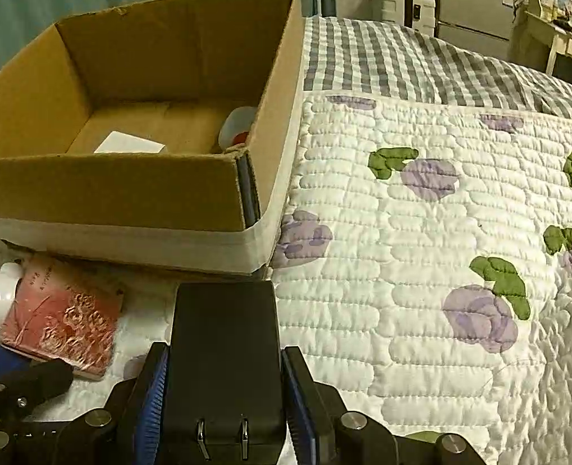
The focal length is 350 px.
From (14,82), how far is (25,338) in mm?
202

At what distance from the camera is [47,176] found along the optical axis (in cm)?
12.2

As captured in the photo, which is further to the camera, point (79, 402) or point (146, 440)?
point (79, 402)

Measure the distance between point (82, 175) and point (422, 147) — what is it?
24.0 cm

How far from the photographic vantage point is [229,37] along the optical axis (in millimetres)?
246

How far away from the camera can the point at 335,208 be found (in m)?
0.224

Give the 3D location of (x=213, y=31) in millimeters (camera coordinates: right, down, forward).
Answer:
(-51, -164, 242)

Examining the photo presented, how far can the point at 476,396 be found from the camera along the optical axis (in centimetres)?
14.0

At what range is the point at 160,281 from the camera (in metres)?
0.206

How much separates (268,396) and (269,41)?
0.250 meters

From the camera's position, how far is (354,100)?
293mm

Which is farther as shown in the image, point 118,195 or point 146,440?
point 118,195

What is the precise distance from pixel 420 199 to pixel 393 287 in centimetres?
7.7

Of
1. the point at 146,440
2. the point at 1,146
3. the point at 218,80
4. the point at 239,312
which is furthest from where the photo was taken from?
the point at 218,80

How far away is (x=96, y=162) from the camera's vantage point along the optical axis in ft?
0.376

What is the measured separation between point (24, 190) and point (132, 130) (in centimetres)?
16.5

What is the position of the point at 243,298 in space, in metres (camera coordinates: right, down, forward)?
(-0.015, 0.024, 0.125)

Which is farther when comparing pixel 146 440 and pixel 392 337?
pixel 392 337

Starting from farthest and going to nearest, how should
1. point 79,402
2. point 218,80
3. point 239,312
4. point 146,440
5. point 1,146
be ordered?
point 218,80
point 1,146
point 79,402
point 239,312
point 146,440

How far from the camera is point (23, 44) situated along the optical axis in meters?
0.843

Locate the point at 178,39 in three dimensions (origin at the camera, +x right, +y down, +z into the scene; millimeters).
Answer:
(-82, -164, 249)

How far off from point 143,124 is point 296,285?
20.6cm

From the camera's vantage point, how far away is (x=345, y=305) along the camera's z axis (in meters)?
0.177
